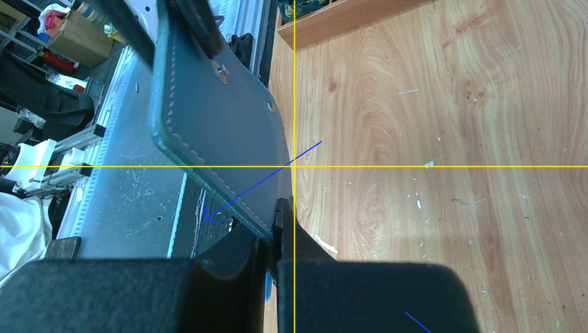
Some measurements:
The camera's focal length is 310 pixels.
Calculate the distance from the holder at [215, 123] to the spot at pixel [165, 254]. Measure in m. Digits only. 0.470
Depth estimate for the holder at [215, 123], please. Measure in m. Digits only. 0.083
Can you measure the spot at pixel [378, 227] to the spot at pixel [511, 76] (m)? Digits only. 0.194
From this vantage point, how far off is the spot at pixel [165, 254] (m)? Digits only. 0.490
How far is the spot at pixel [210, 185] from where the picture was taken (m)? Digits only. 0.072
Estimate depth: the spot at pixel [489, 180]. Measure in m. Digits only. 0.280
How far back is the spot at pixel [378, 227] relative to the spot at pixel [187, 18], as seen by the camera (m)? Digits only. 0.236
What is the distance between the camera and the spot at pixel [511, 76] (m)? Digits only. 0.302
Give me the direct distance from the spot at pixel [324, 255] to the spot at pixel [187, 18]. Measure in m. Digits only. 0.074
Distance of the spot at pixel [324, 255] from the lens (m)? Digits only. 0.082
